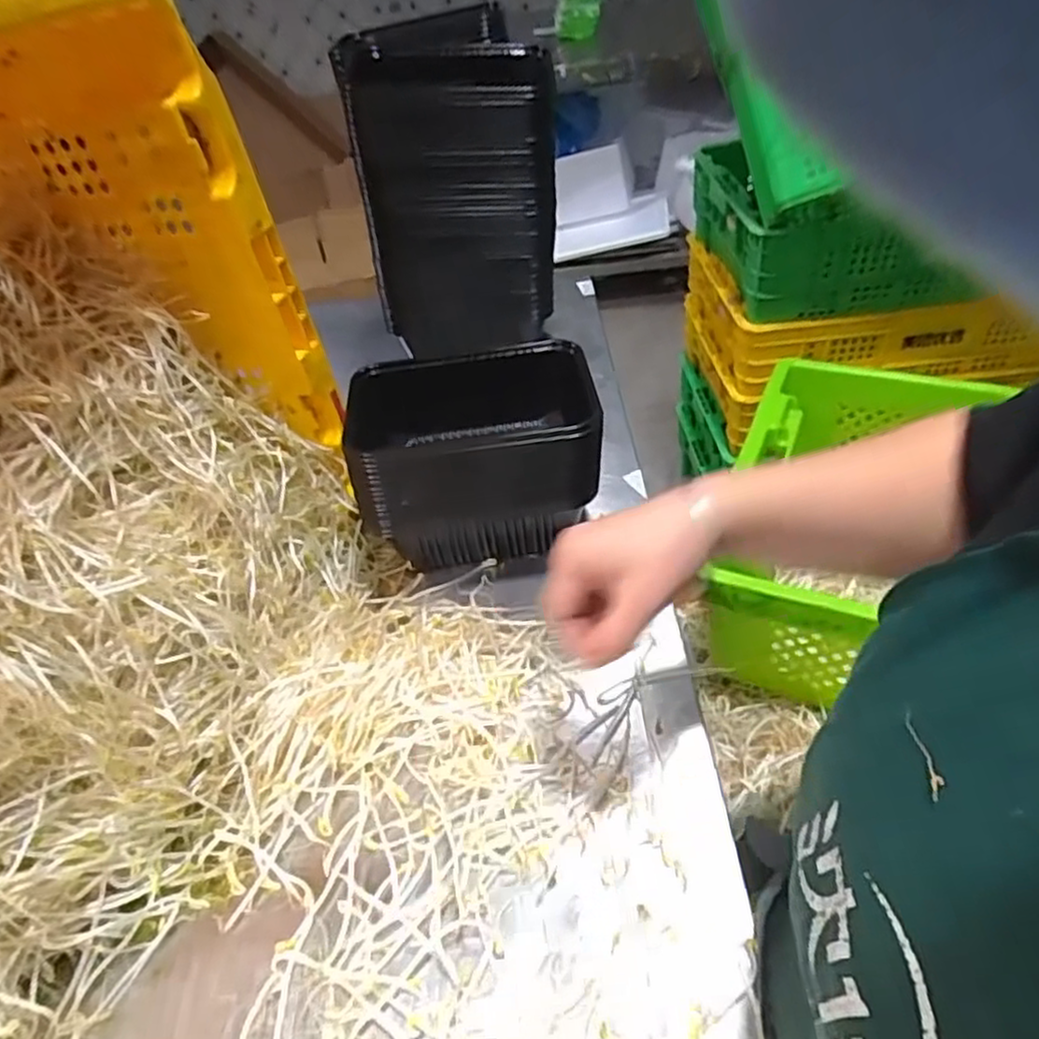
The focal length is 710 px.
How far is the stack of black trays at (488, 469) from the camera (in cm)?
55.8
